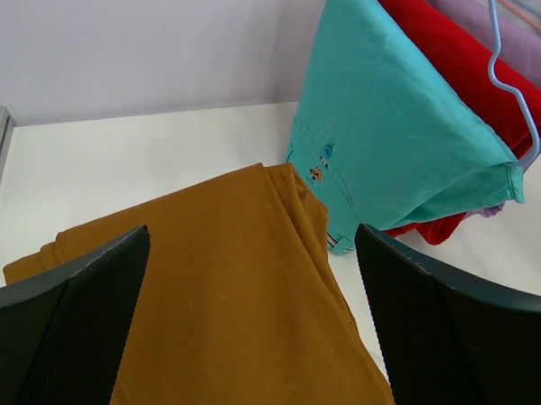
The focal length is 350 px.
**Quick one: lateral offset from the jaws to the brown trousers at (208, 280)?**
Left 3.6 cm

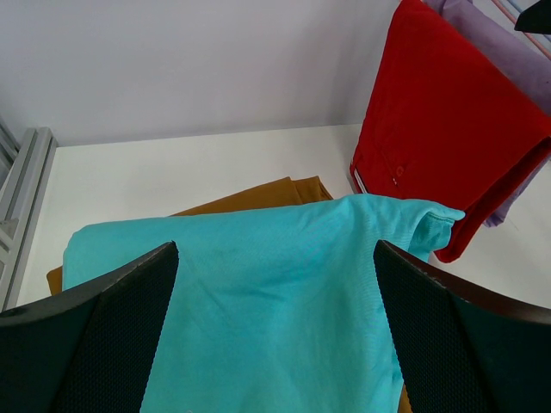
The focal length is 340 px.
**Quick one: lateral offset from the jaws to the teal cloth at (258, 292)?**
Left 1.1 cm

